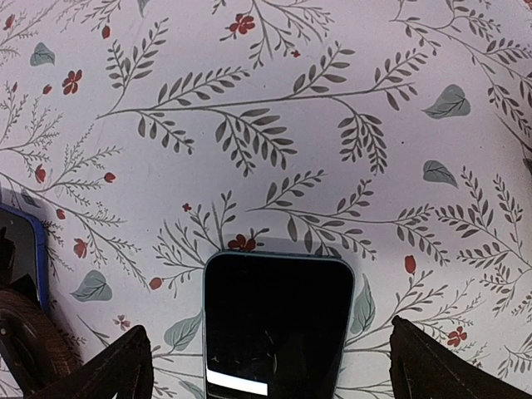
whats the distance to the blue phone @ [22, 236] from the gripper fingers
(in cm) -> 15.9 cm
